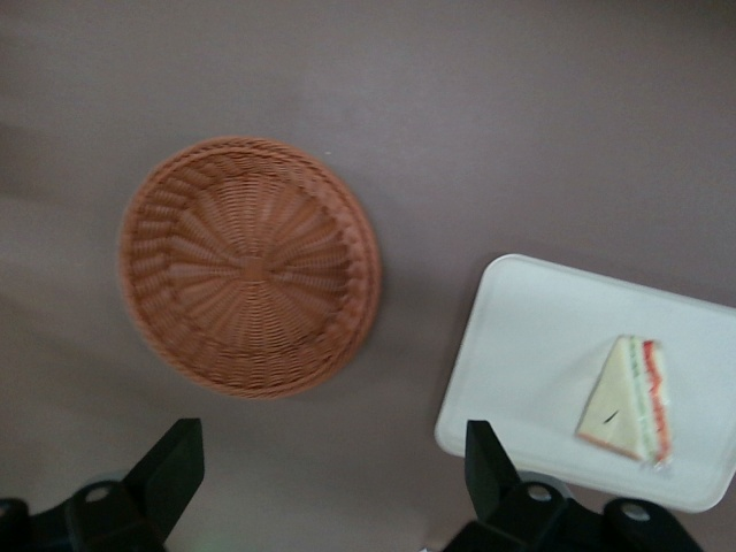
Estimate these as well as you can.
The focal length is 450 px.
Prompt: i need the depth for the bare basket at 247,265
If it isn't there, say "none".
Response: The bare basket at 247,265 appears at a camera distance of 0.531 m.

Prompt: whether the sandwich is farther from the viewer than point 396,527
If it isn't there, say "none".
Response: no

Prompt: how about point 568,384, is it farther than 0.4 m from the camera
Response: yes

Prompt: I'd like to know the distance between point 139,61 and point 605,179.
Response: The vector from point 139,61 to point 605,179 has a length of 0.545 m.

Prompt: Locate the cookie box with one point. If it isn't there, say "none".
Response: none

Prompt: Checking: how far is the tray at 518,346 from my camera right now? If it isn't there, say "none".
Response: The tray at 518,346 is at a depth of 0.547 m.

